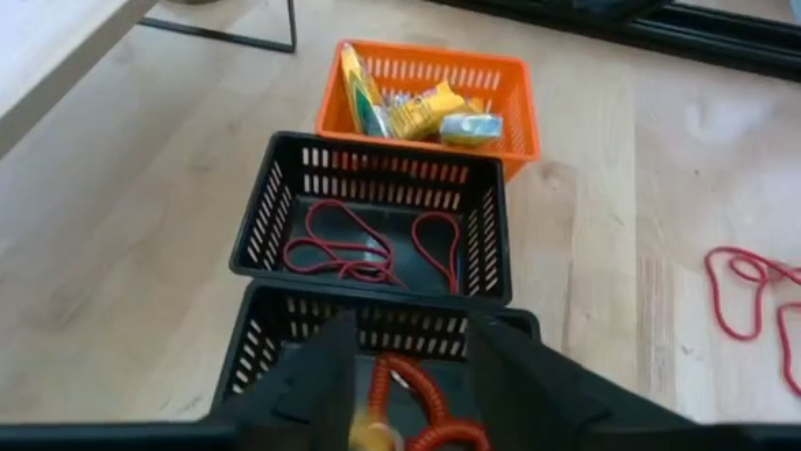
Measured at the fingertips, my distance to the orange-red coil @ column 440, row 423 is 14.9 centimeters.
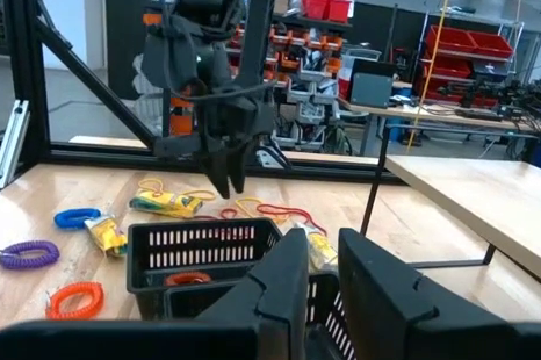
Measured at the fingertips, my distance to the black basket @ column 202, row 252 is 33.0 centimeters.
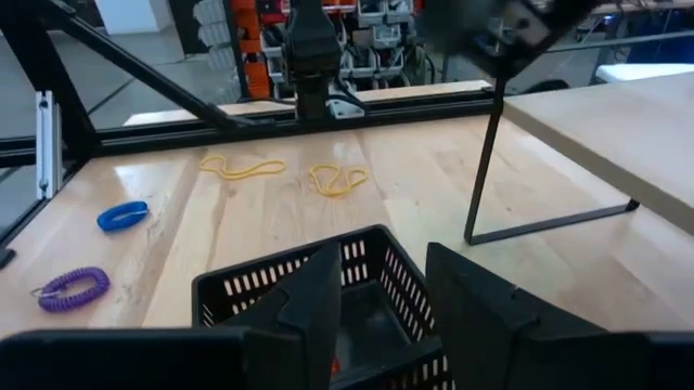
Measured at the fingertips, my distance to the black basket @ column 380, row 244 is 18.6 centimeters.
